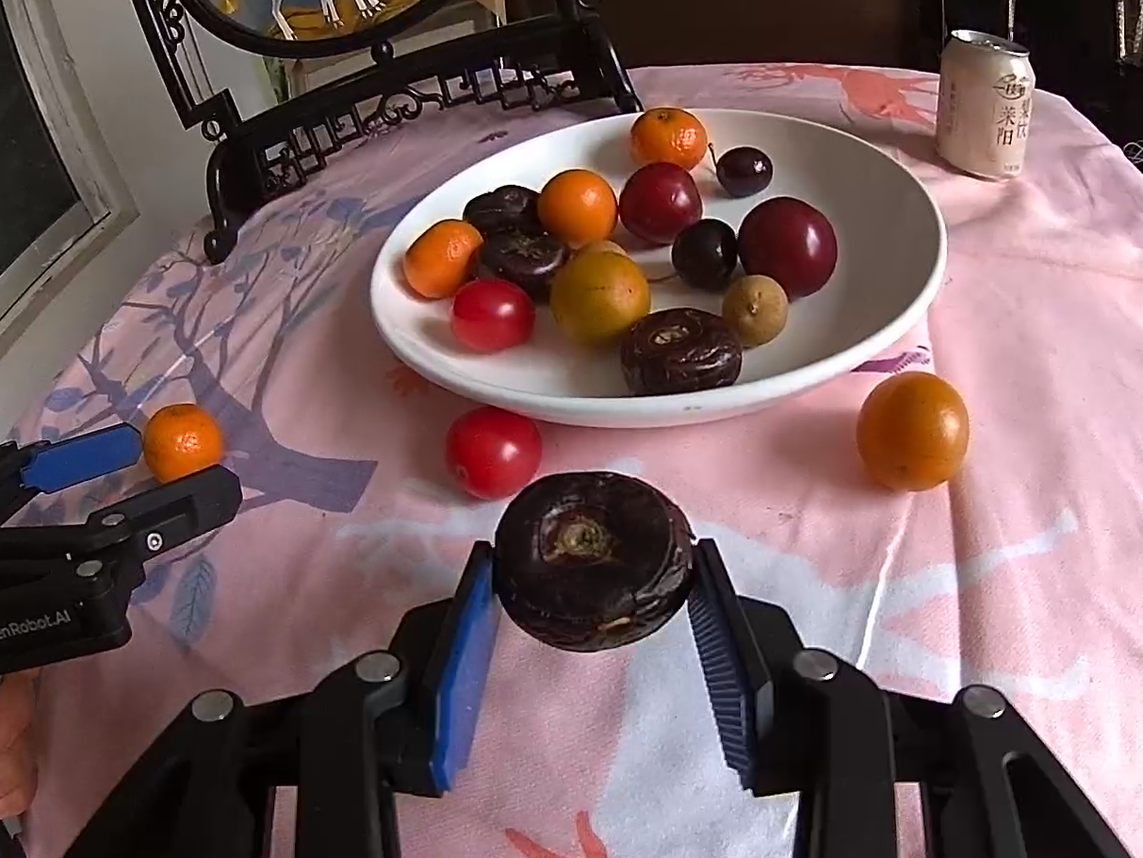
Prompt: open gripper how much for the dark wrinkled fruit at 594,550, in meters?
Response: 0.039 meters

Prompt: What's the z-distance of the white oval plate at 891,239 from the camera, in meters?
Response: 0.223 meters

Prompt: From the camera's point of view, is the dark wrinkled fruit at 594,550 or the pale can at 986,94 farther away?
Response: the pale can

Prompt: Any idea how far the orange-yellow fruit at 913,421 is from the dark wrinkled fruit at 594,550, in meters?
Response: 0.102 meters

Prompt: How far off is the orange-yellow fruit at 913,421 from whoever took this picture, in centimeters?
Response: 15.0 centimeters

